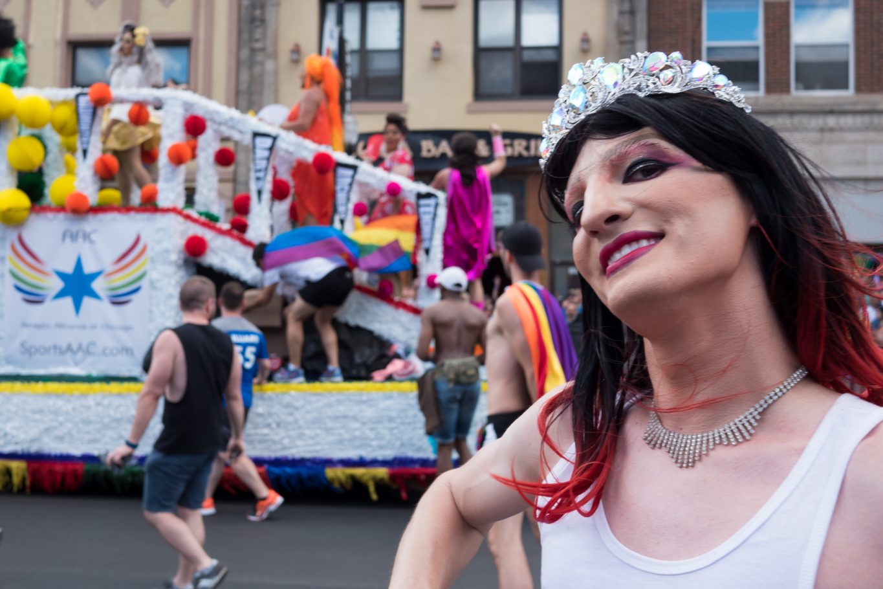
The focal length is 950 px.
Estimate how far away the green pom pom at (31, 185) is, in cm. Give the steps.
Endpoints: (38, 168), (38, 203)
Real span ≈ 31.7 cm
Span in pixels = 203 - 168 = 35 px
Distance from the camera = focal length * real span / span in pixels = 950 * 31.7 / 35 = 860.4 cm
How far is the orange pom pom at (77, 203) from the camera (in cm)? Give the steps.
Endpoints: (64, 203), (90, 203)
Real span ≈ 22.8 cm
Span in pixels = 90 - 64 = 26 px
Distance from the camera = focal length * real span / span in pixels = 950 * 22.8 / 26 = 833.1 cm
